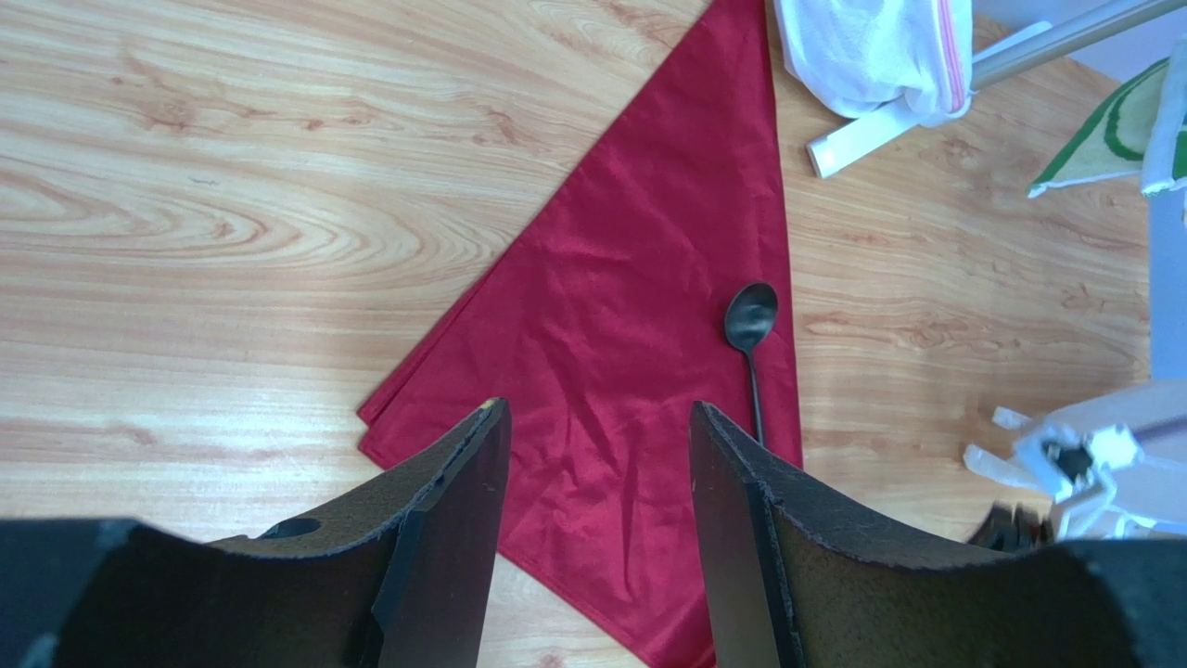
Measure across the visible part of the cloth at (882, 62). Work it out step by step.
True size ≈ 13.4 cm
Edge pixels: (784, 62), (971, 62)
Size in the image = 971 − 784 = 187 px
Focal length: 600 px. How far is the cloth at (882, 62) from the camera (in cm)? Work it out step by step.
Distance from the camera = focal length × true size / size in the image = 600 × 13.4 / 187 = 43.0 cm
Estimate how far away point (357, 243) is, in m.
0.351
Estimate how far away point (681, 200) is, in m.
0.447
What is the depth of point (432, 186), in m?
0.371
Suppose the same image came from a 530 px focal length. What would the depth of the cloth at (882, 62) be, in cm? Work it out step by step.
Distance from the camera = focal length × true size / size in the image = 530 × 13.4 / 187 = 38.0 cm
